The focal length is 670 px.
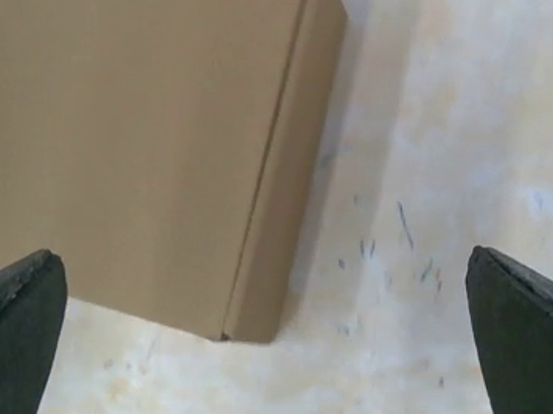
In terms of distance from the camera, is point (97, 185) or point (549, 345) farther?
point (97, 185)

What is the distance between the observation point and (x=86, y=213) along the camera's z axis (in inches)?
13.35

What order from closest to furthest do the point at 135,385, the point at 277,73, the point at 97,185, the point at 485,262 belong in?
the point at 485,262 → the point at 277,73 → the point at 97,185 → the point at 135,385

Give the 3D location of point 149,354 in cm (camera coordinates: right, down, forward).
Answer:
(-7.1, 8.3, 38.6)

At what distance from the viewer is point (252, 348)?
365 millimetres

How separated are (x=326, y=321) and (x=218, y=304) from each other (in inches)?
2.77

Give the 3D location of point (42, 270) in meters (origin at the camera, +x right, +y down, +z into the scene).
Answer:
(-0.046, 0.013, 0.135)

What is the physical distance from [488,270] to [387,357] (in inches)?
8.40

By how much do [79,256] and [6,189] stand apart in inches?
2.39

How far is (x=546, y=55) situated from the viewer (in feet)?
1.10

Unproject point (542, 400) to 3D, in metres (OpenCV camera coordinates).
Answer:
(0.043, 0.031, 0.109)

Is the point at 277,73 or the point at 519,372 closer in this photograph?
the point at 519,372

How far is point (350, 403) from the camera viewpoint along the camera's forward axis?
34.3 cm

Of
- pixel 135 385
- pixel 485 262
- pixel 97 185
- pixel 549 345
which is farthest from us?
pixel 135 385

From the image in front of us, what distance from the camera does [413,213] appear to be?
0.35m

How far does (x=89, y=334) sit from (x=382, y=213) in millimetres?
187

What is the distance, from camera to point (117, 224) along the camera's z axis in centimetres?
33.2

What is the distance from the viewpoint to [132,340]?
0.39m

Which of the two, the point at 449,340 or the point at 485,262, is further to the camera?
the point at 449,340

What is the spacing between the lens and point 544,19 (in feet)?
1.10

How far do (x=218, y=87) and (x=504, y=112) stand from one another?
0.14 metres

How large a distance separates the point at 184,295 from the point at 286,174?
0.08 m

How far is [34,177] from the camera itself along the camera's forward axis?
1.158 feet
